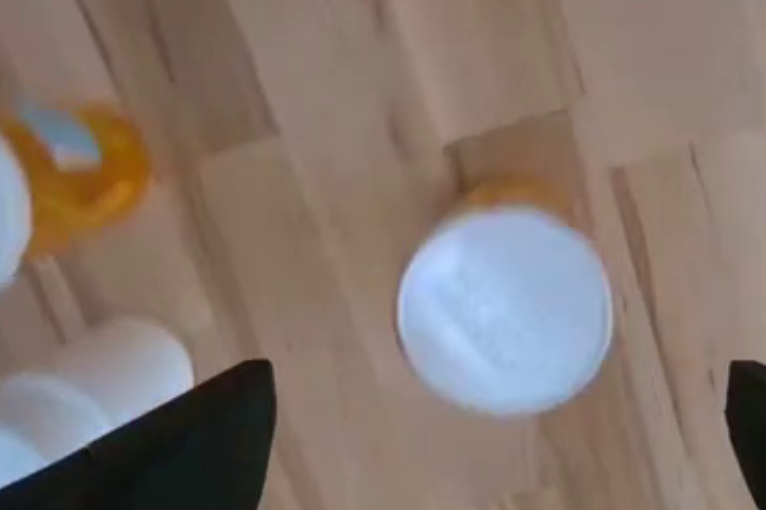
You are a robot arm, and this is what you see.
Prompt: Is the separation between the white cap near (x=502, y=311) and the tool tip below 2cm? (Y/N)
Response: N

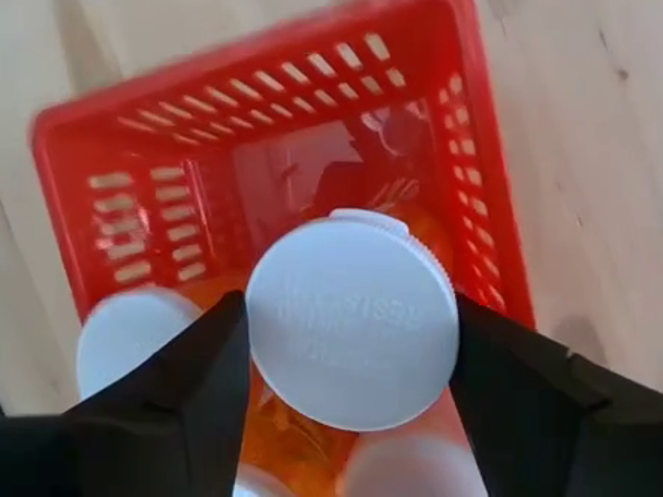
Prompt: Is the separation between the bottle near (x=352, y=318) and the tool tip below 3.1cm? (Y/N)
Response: Y

